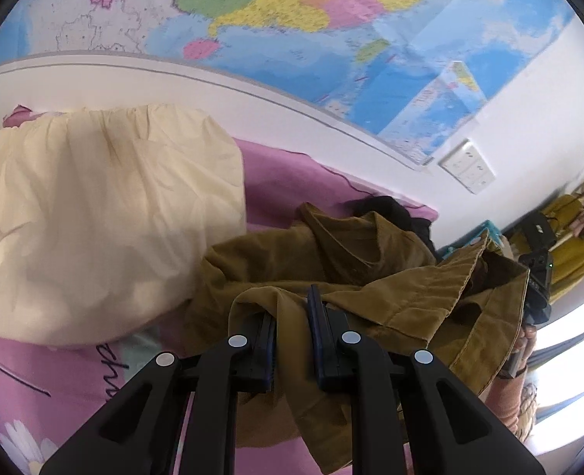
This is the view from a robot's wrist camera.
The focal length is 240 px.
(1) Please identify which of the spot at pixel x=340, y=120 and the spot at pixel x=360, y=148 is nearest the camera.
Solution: The spot at pixel x=340, y=120.
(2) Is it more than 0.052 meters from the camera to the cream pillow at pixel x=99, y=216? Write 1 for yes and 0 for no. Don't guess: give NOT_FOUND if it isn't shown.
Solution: 1
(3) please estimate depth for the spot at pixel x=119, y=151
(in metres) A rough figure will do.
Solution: 0.13 meters.
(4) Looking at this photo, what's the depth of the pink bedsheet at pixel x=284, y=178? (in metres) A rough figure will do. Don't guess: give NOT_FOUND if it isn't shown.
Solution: 0.32 meters.
